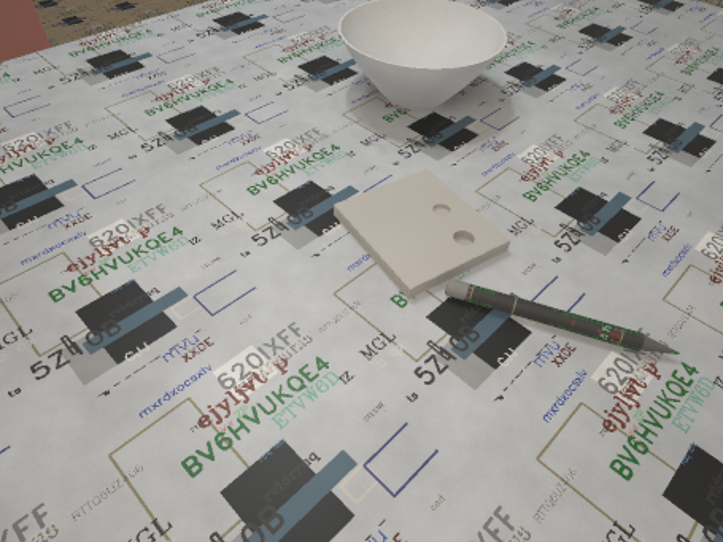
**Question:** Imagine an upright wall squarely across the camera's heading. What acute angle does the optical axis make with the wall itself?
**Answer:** 43°

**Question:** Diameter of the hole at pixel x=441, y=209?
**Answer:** 1.3 cm

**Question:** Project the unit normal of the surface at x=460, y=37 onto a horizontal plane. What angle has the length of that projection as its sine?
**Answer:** 55°

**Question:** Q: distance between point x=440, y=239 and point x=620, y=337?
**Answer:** 13.1 cm

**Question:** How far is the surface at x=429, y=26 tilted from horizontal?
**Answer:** 56°

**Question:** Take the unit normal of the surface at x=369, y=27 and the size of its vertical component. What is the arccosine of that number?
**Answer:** 57°

